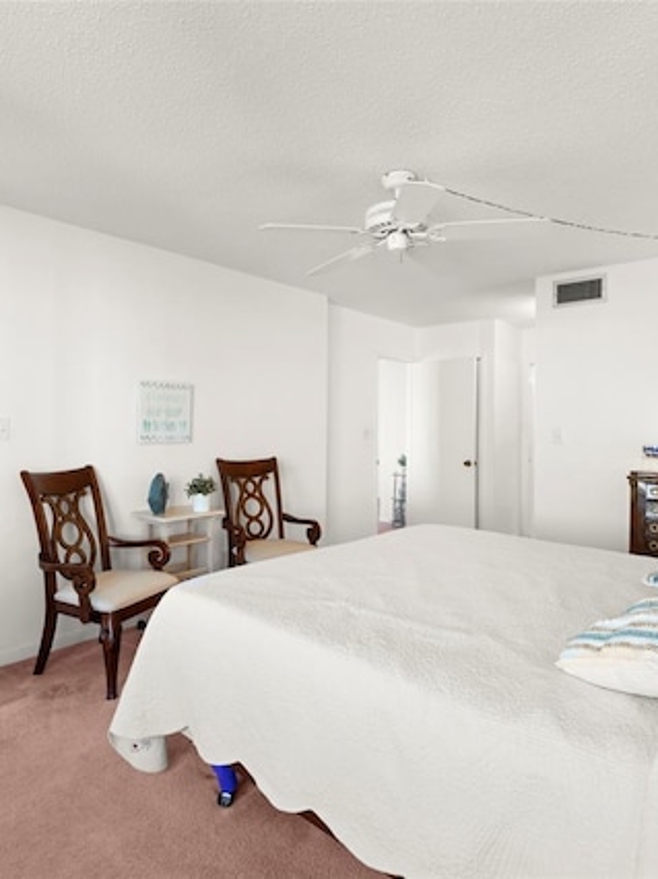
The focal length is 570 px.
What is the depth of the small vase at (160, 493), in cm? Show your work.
Opposite edges: (161, 472), (155, 515)
Physical size ≈ 25.8 cm
Size in pixels = √((161 - 155)² + (515 - 472)²) = 43 px
Depth = focal length × physical size / size in pixels = 570 × 25.8 / 43 = 342.0 cm
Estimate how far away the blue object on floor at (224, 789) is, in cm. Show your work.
Opposite edges: (224, 765), (230, 807)
Physical size ≈ 14.0 cm
Size in pixels = √((230 - 224)² + (807 - 765)²) = 42 px
Depth = focal length × physical size / size in pixels = 570 × 14.0 / 42 = 190.0 cm
